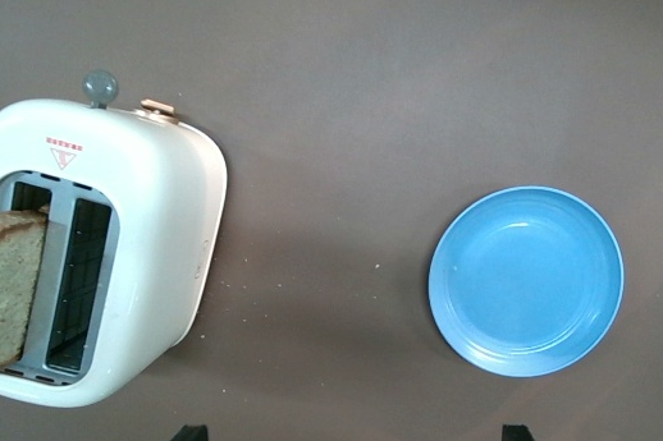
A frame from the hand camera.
If every pixel's x is replaced by the image width minus x, which side of the toaster at pixel (132, 182) does the slice at pixel (9, 237) land on, left or right?
A. left
B. right
Answer:
B.
Which sideways nudge to the slice at pixel (9, 237) is the risky one with the toaster at pixel (132, 182) nearby, left or right from the camera's view?
A. left
B. right
Answer:
B.
Which way should I slide the picture under the crop box to centre the blue plate at pixel (527, 265), right or left?
A. right
B. left
Answer:
B.
